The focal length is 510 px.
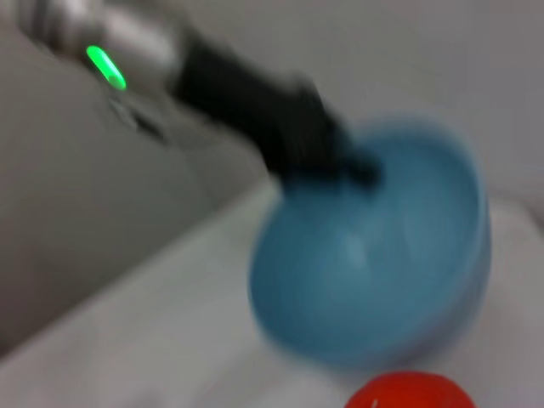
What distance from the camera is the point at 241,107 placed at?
0.405m

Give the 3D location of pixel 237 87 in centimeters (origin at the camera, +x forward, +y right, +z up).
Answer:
(40.4, -3.1, 9.2)

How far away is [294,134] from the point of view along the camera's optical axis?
0.405 meters

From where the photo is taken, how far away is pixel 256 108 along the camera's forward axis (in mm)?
405

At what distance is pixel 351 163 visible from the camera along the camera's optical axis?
16.67 inches

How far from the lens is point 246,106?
15.92 inches

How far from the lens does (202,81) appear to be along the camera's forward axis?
1.314 feet

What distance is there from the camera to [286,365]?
54.7cm

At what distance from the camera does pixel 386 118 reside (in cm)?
64.5

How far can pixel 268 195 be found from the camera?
838 mm
